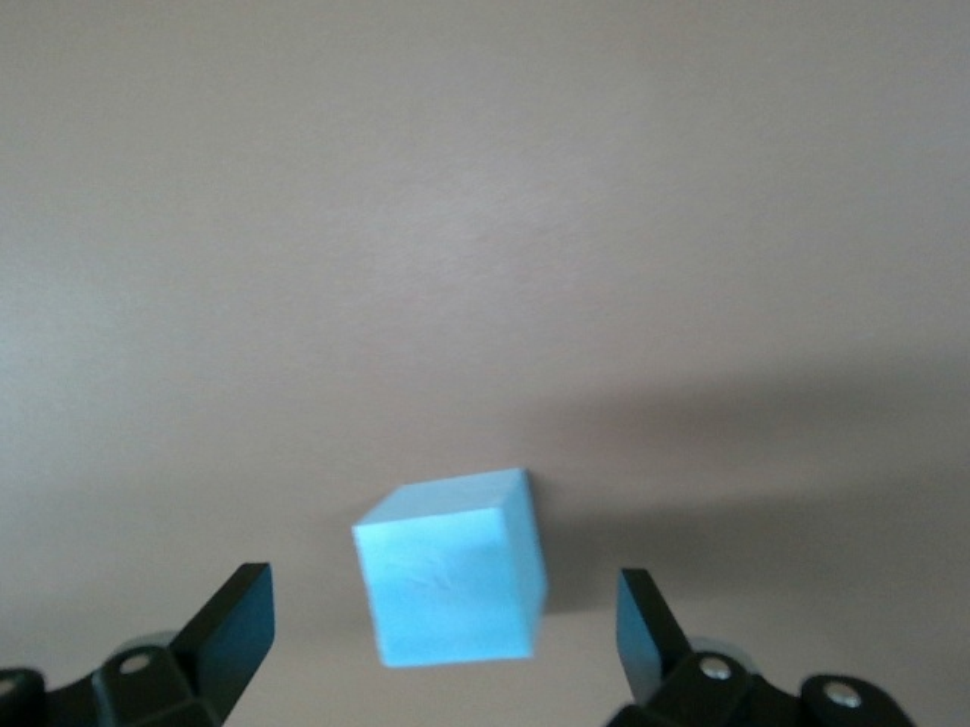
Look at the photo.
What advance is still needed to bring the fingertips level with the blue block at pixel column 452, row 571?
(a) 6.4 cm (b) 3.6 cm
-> a
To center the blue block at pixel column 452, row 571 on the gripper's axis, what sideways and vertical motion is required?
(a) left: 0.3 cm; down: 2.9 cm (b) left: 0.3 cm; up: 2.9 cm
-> a
